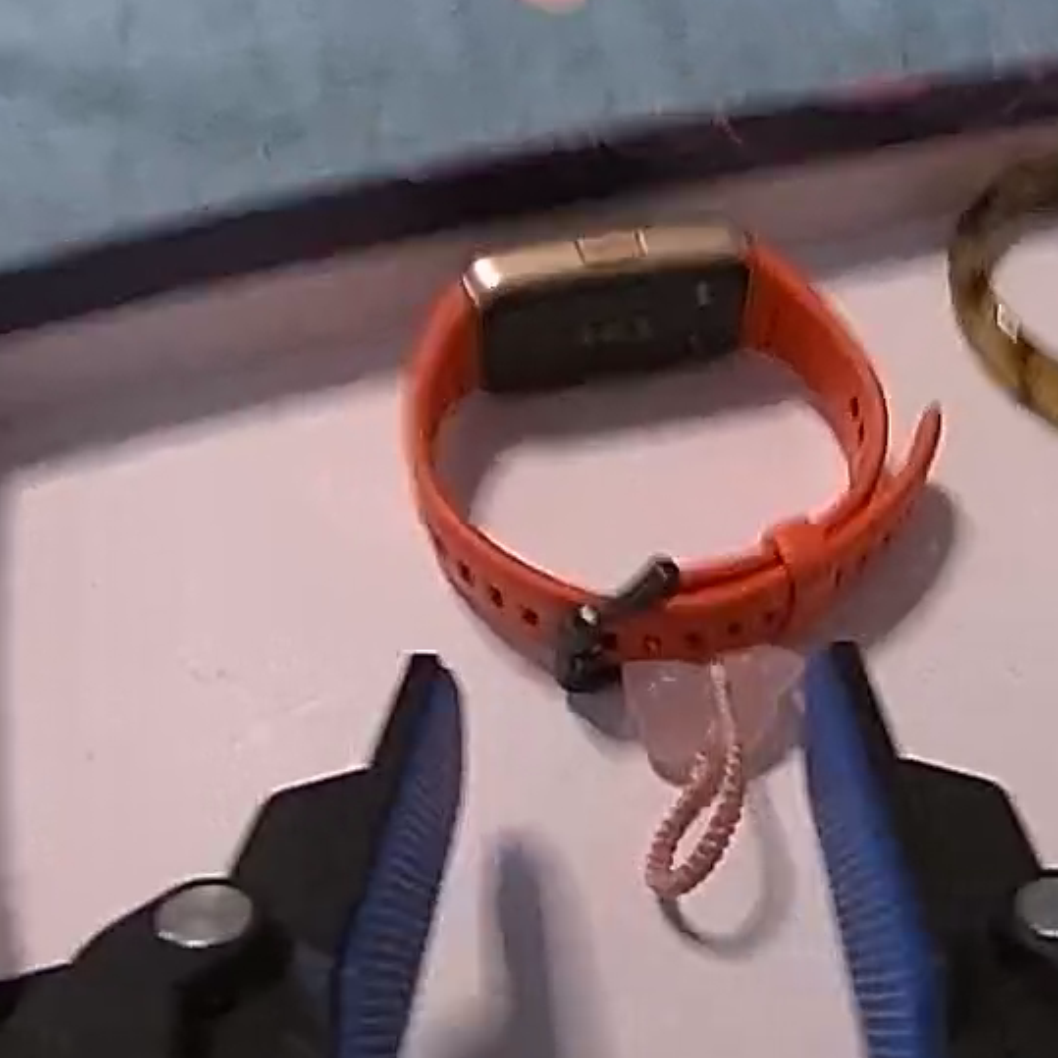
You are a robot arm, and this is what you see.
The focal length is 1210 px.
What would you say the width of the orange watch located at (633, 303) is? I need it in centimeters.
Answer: 6.6 cm.
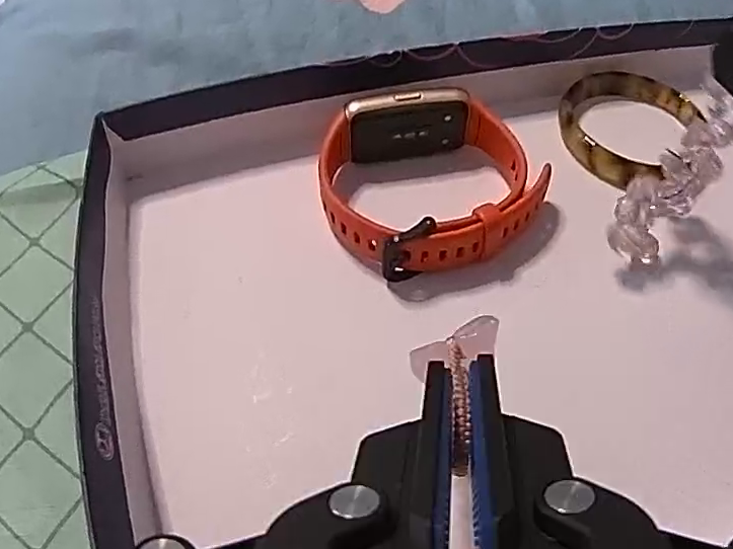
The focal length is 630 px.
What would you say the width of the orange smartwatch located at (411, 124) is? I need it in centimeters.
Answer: 6.7 cm.
